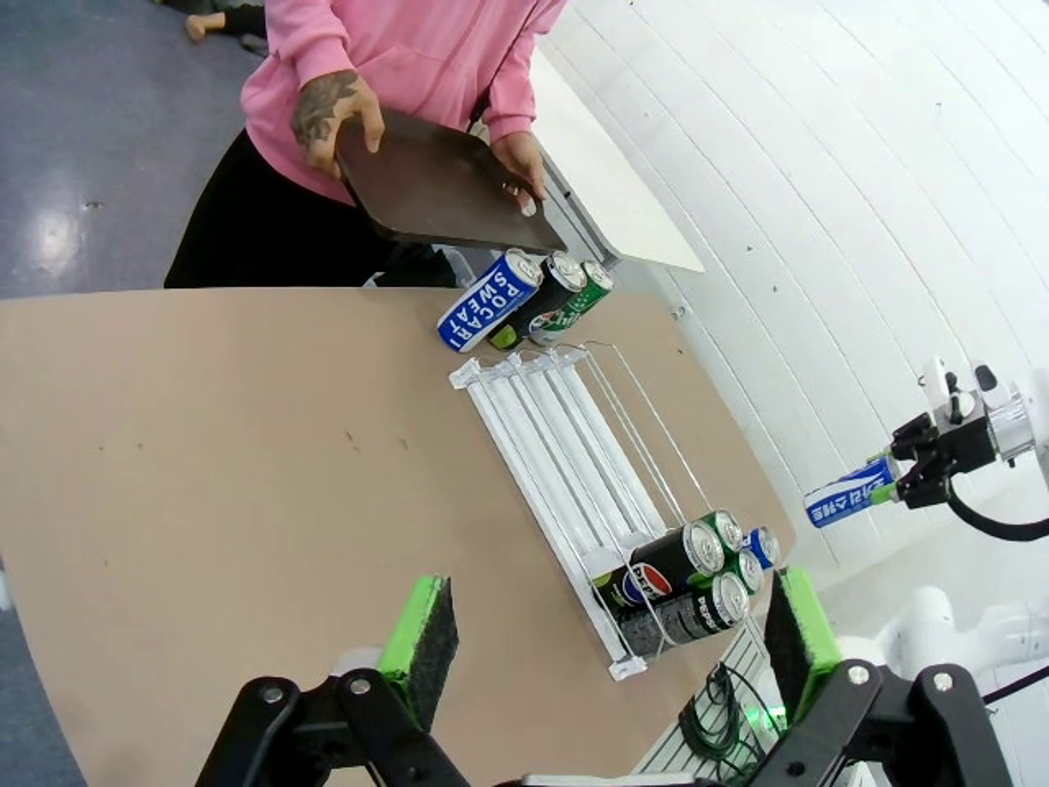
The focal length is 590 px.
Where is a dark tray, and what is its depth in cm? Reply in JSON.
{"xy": [431, 184], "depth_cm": 73.4}
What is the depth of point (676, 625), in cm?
54.6
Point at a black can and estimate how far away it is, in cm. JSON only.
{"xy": [563, 274], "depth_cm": 66.7}
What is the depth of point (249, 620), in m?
0.372
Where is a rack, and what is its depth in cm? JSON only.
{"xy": [602, 474], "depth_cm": 73.8}
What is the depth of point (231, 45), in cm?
206.5
